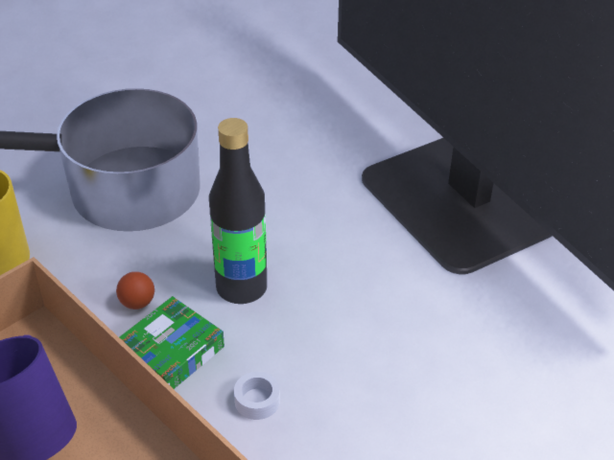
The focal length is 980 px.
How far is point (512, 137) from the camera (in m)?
1.09
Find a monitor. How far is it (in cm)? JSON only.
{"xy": [499, 123], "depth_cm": 110.2}
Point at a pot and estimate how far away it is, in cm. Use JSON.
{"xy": [125, 146], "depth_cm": 131.8}
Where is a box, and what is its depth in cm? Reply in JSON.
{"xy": [174, 340], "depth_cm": 104.6}
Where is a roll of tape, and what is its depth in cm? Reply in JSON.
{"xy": [257, 383], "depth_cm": 103.0}
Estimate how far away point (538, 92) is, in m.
1.02
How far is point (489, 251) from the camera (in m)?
1.17
